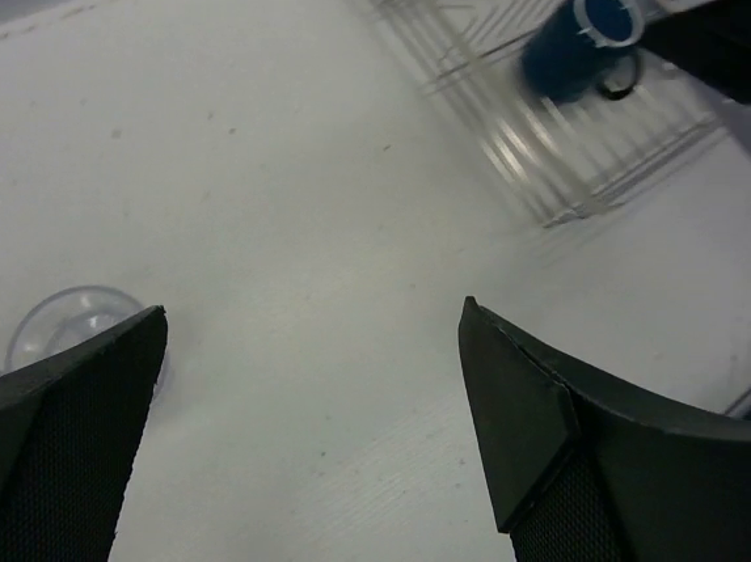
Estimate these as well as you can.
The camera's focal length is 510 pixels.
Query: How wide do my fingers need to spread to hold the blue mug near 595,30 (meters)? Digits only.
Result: 0.08
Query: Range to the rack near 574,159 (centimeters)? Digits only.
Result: 56
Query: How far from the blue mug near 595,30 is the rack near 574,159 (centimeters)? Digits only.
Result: 14
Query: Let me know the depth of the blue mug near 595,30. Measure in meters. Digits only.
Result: 0.47
